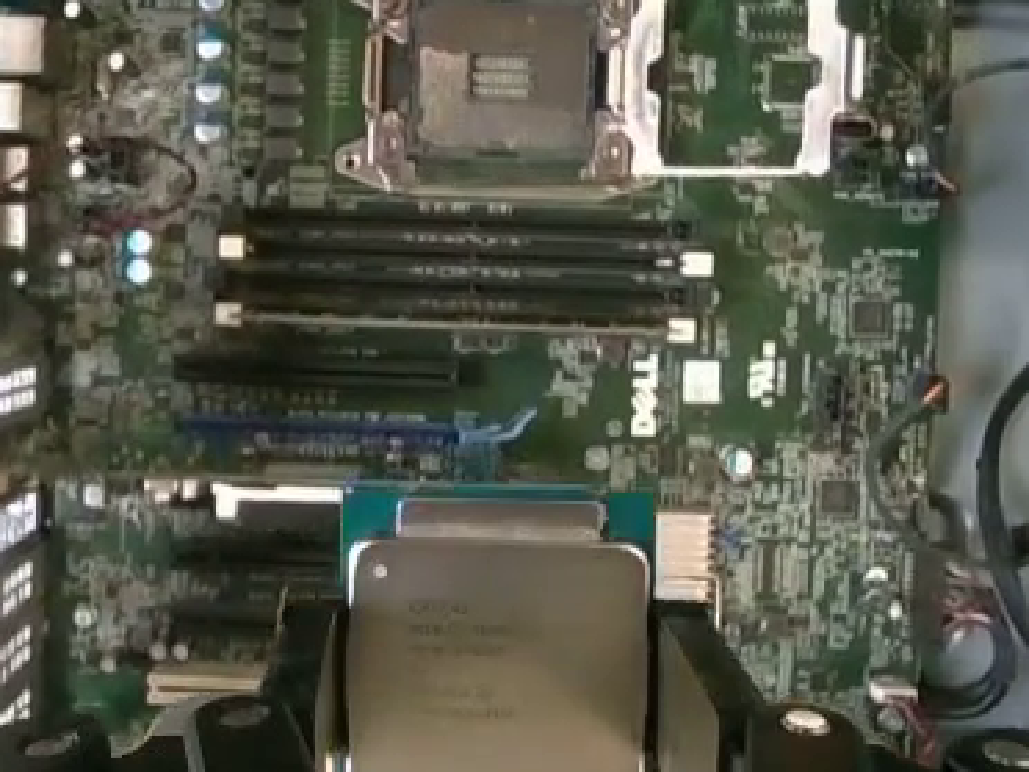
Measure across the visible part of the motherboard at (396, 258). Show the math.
Physical size ≈ 28.0 cm
Edge pixels: (59, 258), (936, 258)
Size in the image = 936 - 59 = 877 px
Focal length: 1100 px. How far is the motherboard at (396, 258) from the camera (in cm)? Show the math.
Depth = focal length * physical size / size in the image = 1100 * 28.0 / 877 = 35.1 cm
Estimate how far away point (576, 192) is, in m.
0.348
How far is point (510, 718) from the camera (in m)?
0.156
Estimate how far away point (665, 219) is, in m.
0.348
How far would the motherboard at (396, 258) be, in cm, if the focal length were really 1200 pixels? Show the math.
Depth = focal length * physical size / size in the image = 1200 * 28.0 / 877 = 38.3 cm
